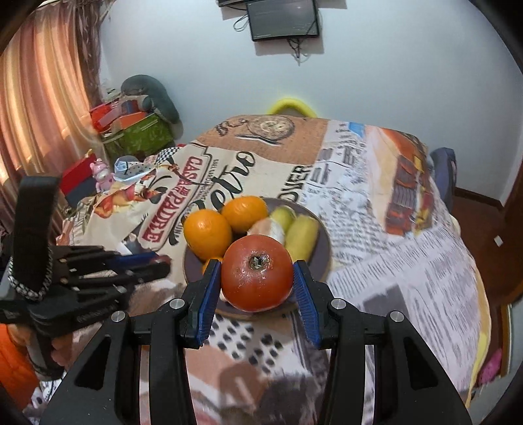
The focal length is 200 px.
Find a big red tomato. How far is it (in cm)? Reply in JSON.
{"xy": [257, 272], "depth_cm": 10.6}
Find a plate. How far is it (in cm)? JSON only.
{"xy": [322, 258], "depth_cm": 23.2}
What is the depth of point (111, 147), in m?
1.238
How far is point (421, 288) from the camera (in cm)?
18.3
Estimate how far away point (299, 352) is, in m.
0.171
